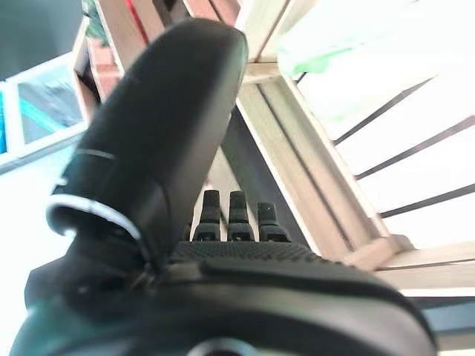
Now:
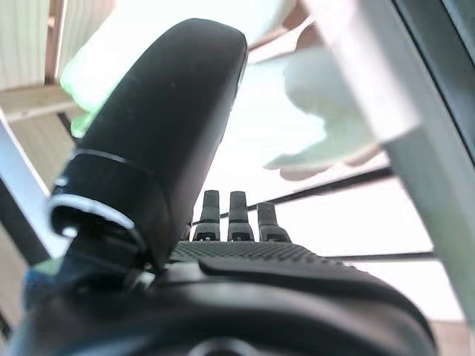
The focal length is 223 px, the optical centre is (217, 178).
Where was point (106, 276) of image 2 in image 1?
on the gripper
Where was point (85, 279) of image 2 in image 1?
on the gripper
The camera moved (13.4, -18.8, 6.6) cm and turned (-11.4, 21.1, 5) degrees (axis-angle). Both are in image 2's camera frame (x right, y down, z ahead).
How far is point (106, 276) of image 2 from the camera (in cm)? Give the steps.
Same point in image 1: it moves with the camera, so can't triangulate
Depth by eye ≈ 4.9 cm
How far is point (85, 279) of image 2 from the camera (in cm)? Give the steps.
Same point in image 1: it moves with the camera, so can't triangulate
Depth by eye ≈ 4.9 cm
